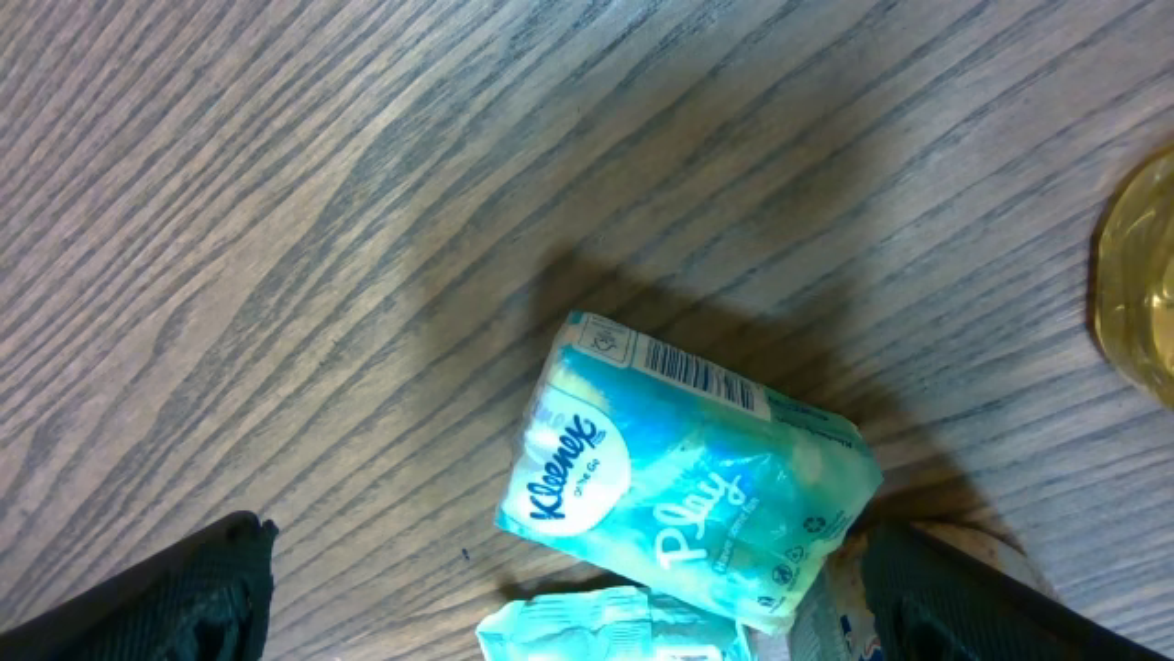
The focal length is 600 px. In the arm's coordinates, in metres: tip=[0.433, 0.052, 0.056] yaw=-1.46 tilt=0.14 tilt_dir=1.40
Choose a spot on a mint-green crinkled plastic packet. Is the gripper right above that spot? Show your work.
Mint-green crinkled plastic packet: at (690, 480)
Where the gripper would land: (603, 431)
Error right in the image: about 0.019 m
Error up in the image: about -0.010 m
Image right, in the arm's axes = (cos(yaw), sin(yaw)) = (cos(-1.46), sin(-1.46)) = (0.111, -0.994)
Image up, in the arm's axes = (-sin(yaw), cos(yaw)) = (0.994, 0.111)
Move = error right * image right + error up * image up = 0.019 * (0.111, -0.994) + (-0.010) * (0.994, 0.111) = (-0.008, -0.020) m
Target = tip + move = (0.433, 0.052) + (-0.008, -0.020) = (0.425, 0.032) m
Length of the move = sqrt((-0.008)^2 + (-0.020)^2) = 0.022 m
Lined up (within 0.02 m)? 0.022 >= 0.02, so no
